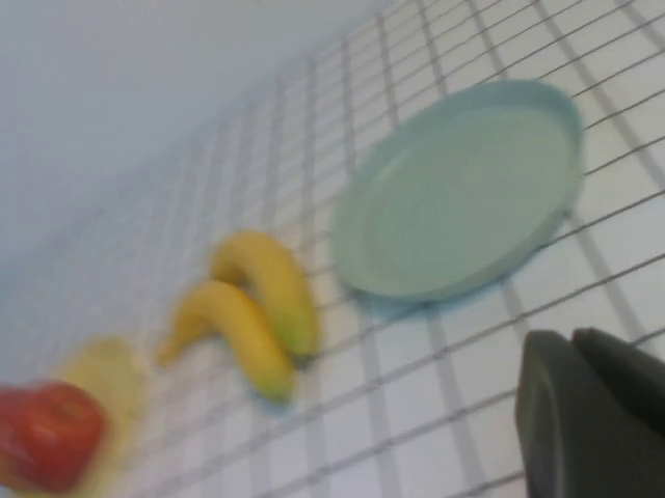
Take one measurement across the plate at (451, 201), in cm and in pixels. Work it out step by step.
Actual size ≈ 17.9 cm
Edge pixels: (335, 263), (582, 126)
Size in pixels = sqrt((582 - 335)^2 + (263 - 126)^2) = 282 px
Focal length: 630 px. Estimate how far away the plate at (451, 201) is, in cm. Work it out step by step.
Distance from the camera = focal length * actual size / size in pixels = 630 * 17.9 / 282 = 40.0 cm
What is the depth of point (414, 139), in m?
0.49
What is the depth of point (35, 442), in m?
0.47
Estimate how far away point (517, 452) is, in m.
0.29
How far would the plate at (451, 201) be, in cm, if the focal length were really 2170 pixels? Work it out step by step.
Distance from the camera = focal length * actual size / size in pixels = 2170 * 17.9 / 282 = 137.7 cm
